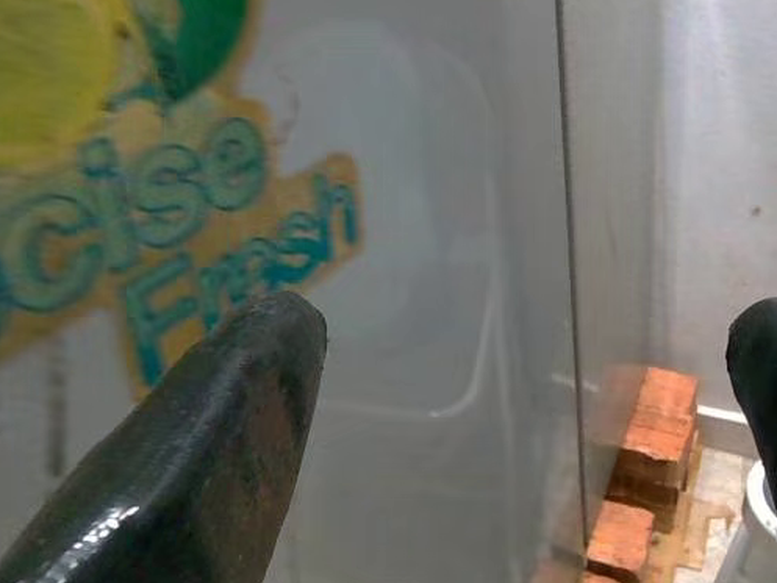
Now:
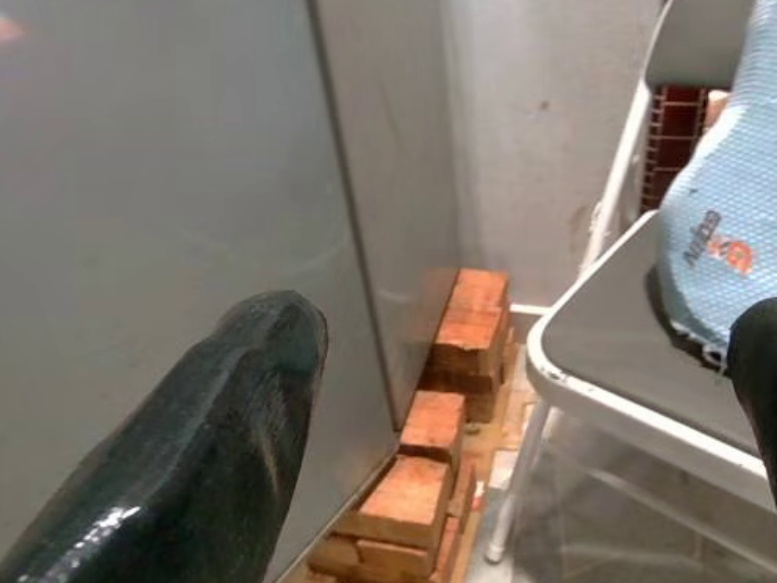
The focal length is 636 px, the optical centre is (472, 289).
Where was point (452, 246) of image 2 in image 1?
[642, 345]
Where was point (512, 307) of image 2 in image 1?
[699, 410]
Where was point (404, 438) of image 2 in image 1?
[590, 553]
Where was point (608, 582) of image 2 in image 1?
out of view
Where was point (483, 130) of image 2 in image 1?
[686, 231]
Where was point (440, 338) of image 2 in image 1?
[627, 443]
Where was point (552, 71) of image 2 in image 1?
[769, 177]
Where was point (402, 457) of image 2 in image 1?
[588, 574]
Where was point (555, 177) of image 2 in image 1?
[761, 283]
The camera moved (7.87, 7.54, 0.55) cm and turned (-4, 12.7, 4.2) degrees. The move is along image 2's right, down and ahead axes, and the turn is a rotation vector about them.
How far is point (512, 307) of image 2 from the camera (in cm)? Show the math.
In image 1: (699, 410)
Lens distortion: small
Corrected for the turn = (699, 410) rotated by (4, -12.7, -4.2) degrees = (554, 348)
Disparity in x = 554 - 512 = 42 px
Pixels from centre = 554 - 472 = 82 px
Depth = (focal length × move right - pixels from centre × move ahead) / disparity = (636 × 7.87 - 82 × 0.55) / 42 = (5005.32 - 45.1) / 42 = 4960.22 / 42 = 118.1 cm
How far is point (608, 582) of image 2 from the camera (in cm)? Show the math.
In image 1: out of view, so can't triangulate
Depth ≈ 86.3 cm
